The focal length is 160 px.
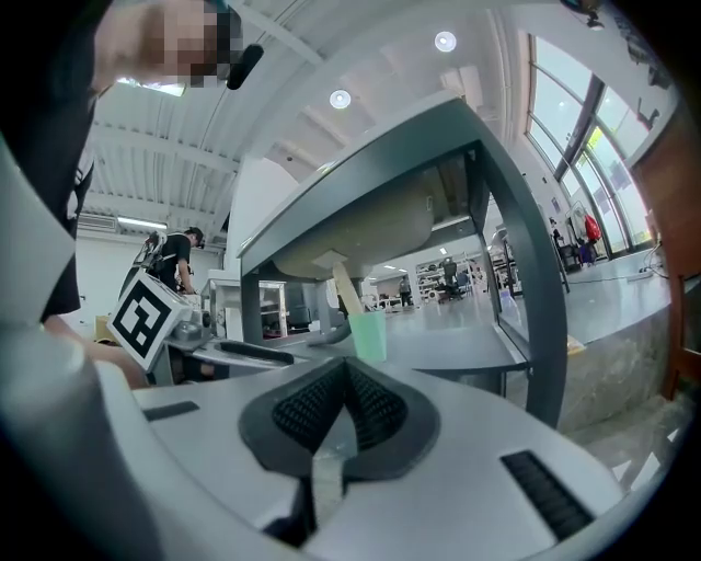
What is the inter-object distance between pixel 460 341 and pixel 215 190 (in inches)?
153.59

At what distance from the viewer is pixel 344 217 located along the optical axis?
0.29m

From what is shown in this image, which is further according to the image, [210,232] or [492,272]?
[210,232]

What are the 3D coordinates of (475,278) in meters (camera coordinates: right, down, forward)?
(4.557, 0.031, 5.147)

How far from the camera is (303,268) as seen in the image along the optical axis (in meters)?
0.47

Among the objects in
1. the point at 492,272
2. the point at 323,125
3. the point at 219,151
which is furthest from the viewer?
the point at 323,125

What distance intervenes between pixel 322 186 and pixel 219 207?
3618 millimetres

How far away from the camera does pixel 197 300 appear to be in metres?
1.32

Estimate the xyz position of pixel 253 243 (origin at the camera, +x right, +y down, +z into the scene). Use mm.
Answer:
(-276, -99, 435)

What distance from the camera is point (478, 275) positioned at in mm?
5130

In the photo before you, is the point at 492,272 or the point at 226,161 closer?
the point at 492,272

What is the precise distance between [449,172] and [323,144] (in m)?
7.01

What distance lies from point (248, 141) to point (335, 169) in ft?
8.86

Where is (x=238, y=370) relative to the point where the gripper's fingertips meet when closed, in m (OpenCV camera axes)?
(-0.090, 0.028, 0.011)

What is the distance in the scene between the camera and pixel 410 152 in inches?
6.33

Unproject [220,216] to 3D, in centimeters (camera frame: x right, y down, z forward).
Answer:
(-269.4, -129.0, 284.5)

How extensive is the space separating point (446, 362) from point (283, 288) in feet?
3.40

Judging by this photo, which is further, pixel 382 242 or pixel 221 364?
pixel 382 242

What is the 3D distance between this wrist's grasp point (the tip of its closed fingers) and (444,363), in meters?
0.21

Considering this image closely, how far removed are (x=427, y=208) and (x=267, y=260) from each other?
376mm

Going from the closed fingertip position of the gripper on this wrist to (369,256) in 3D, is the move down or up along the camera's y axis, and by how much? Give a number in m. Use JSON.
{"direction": "up", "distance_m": 0.103}

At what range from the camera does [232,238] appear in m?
1.48

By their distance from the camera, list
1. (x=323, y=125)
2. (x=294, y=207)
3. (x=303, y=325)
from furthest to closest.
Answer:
(x=323, y=125), (x=303, y=325), (x=294, y=207)

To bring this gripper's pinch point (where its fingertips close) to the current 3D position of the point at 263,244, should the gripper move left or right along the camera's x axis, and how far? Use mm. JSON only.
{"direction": "left", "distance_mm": 210}

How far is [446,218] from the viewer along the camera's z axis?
435 mm

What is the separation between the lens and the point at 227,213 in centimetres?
281.1

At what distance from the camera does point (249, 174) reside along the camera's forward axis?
171.1 centimetres
